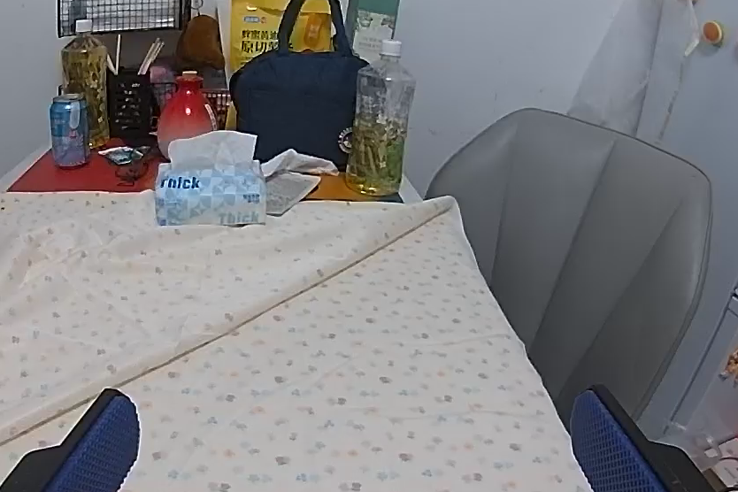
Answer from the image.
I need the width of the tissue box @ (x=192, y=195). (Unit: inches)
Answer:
2.8 inches
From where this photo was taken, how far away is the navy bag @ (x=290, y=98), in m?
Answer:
0.833 meters
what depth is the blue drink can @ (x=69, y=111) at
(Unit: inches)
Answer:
30.1 inches
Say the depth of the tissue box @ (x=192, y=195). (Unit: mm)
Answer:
634 millimeters
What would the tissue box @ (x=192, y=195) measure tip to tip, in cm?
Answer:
13.5 centimeters
